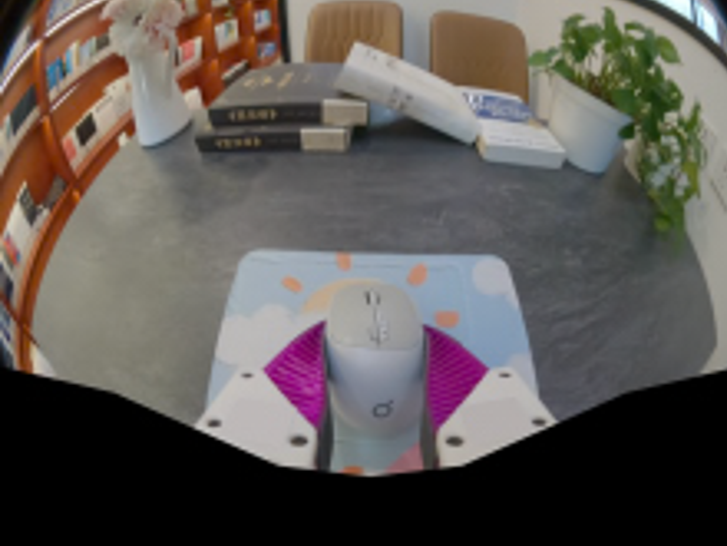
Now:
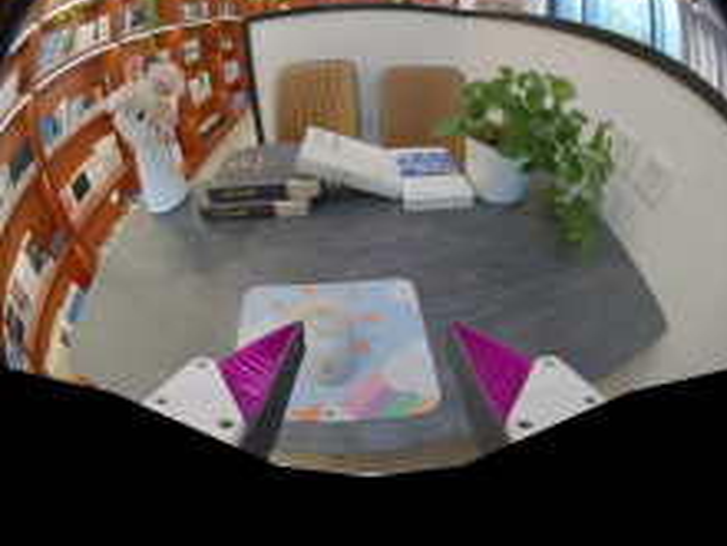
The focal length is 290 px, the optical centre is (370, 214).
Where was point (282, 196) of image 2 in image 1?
[313, 121]
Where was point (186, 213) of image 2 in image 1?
[182, 144]
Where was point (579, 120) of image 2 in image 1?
[678, 93]
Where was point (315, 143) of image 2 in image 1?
[365, 59]
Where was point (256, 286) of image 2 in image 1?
[259, 248]
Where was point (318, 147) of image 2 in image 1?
[370, 62]
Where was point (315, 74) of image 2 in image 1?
[356, 13]
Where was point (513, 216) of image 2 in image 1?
[604, 189]
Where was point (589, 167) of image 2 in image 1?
[692, 145]
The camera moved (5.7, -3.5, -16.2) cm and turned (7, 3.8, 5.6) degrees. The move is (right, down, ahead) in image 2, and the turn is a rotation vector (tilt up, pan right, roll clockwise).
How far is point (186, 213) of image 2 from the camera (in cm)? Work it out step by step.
Match in image 1: (182, 144)
Lens distortion: too large to triangulate
Estimated depth ≈ 55.9 cm
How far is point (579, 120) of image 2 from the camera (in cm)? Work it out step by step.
Match in image 1: (678, 93)
Lens distortion: too large to triangulate
Estimated depth ≈ 41.1 cm
